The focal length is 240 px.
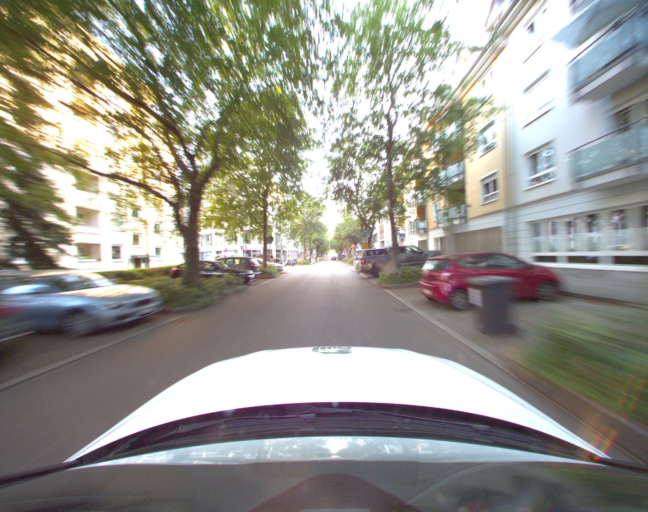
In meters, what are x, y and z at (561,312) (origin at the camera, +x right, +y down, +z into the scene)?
(2.77, 0.69, 2.89)

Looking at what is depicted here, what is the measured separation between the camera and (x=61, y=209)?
41.9 feet

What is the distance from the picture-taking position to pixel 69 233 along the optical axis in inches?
455

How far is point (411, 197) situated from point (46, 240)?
59.1 feet

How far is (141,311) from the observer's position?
5.88 meters

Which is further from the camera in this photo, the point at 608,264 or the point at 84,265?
the point at 84,265

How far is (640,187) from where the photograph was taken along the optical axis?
697cm

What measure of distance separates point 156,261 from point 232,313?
25.5 m

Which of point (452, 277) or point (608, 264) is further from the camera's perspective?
point (608, 264)

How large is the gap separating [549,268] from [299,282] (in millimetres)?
10824

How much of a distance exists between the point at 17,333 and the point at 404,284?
10.8 metres

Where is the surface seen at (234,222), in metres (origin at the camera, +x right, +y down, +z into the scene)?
(-7.79, -2.58, 20.00)

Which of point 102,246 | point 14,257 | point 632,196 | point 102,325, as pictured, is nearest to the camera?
point 102,325

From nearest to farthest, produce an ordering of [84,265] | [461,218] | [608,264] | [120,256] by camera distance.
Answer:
1. [608,264]
2. [461,218]
3. [84,265]
4. [120,256]

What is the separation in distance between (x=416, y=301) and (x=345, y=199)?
5.62m

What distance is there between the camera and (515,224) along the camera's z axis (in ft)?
38.2

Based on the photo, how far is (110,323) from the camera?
210 inches

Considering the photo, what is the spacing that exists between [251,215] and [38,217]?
36.0ft

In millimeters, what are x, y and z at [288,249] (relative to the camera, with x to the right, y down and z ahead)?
(-10551, -1203, 64292)

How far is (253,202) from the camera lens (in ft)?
62.3

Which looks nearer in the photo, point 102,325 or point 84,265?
point 102,325

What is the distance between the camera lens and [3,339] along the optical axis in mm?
3546

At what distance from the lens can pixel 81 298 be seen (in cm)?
526
